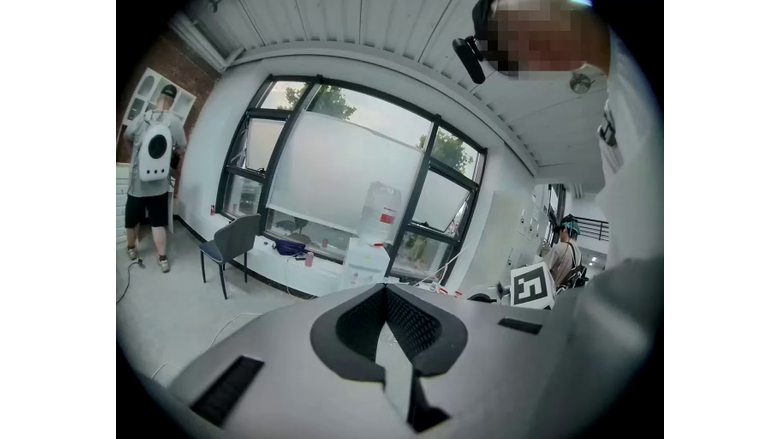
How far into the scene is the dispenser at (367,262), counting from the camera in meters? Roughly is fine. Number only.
0.8

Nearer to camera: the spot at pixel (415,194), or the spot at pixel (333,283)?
spot at pixel (333,283)

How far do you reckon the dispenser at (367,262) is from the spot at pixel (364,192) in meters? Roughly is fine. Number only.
0.9

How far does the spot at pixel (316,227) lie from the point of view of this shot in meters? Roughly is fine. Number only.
1.4

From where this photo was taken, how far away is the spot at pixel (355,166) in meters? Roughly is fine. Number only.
1.4

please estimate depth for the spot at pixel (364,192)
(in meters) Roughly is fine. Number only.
1.4

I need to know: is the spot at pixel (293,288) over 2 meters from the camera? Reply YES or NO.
NO

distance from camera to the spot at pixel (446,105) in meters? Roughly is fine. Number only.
1.2

